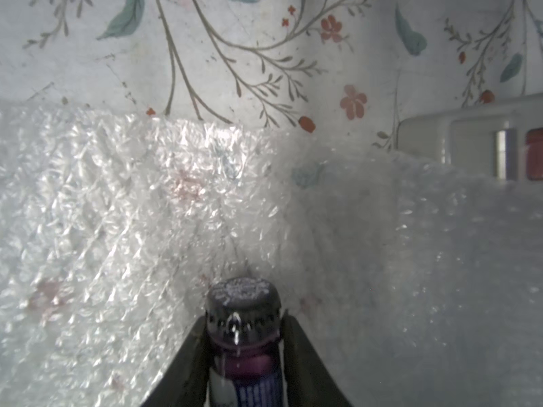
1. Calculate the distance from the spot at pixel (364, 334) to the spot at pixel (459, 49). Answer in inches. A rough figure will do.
7 inches.
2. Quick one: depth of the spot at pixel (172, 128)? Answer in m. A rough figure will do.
0.10 meters.
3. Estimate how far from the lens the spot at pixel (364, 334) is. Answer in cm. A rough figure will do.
14 centimeters.
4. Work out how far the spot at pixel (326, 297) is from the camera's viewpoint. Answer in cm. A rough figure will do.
13 centimeters.
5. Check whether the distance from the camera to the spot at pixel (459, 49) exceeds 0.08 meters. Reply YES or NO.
YES.
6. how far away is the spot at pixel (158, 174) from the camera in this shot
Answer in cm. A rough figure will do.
10 centimeters.
